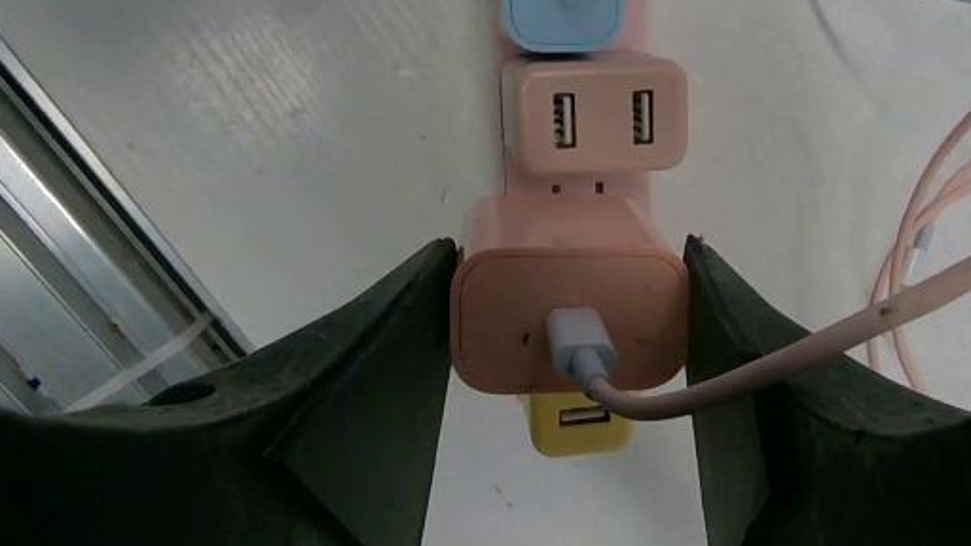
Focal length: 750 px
Ranked by vertical place in the image, with rank 1 nearest the top edge, which of the plug at (607, 110) or the blue charger at (556, 16) has the higher-numbered rank?
A. the blue charger B. the plug
Answer: B
Ranking the objects by how close they appear to the image's bottom edge, closest first, does the plug at (607, 110) rank above the blue charger at (556, 16)?
A. yes B. no
Answer: A
